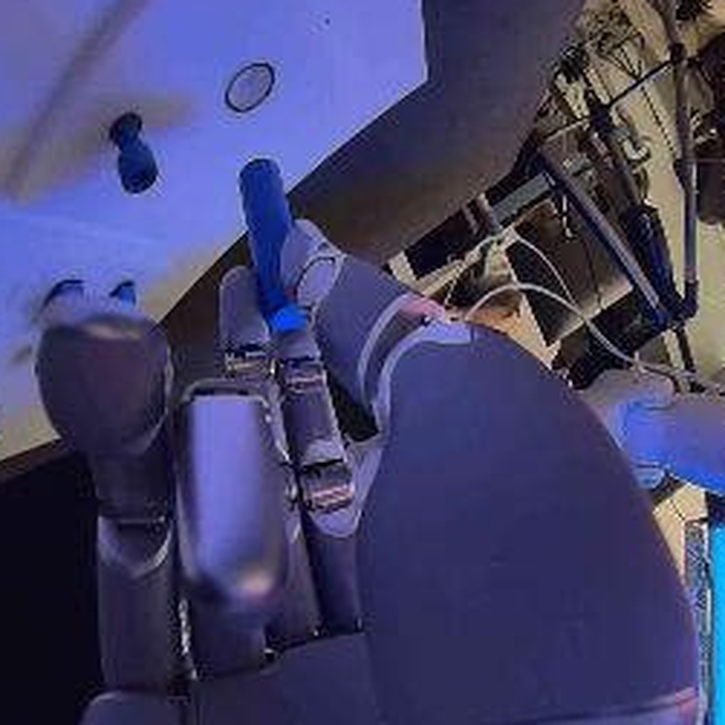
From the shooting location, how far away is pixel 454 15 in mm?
182

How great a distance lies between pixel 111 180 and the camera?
0.428 ft

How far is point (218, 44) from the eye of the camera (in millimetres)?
115

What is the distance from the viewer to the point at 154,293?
232mm

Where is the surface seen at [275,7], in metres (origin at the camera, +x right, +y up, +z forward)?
(-0.032, 0.102, 0.118)

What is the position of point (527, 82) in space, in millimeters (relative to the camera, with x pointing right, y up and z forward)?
(147, 210, 307)

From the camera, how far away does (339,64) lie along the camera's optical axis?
16.7 cm

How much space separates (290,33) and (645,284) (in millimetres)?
647

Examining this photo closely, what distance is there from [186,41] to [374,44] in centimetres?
9.7

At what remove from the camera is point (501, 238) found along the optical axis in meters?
1.236

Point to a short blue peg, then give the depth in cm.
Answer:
(134,151), 11.1 cm

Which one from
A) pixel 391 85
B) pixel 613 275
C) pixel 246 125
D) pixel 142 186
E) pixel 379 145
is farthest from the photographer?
pixel 613 275

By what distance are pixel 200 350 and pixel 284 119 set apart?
27.5 cm

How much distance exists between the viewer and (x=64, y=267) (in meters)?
0.148

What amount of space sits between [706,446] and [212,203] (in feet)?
1.595

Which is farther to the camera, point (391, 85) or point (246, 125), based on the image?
point (391, 85)

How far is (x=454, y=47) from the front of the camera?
0.688 ft
